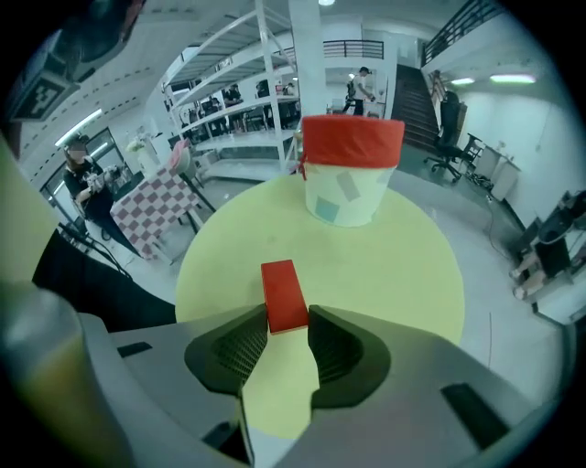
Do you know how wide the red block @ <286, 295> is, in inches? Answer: About 1.4 in.
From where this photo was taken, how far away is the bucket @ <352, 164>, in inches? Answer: Approximately 6.6 in.
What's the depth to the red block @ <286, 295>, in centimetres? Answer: Roughly 12.0 cm from the viewpoint.
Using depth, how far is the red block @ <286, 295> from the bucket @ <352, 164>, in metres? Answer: It comes to 0.183 m.
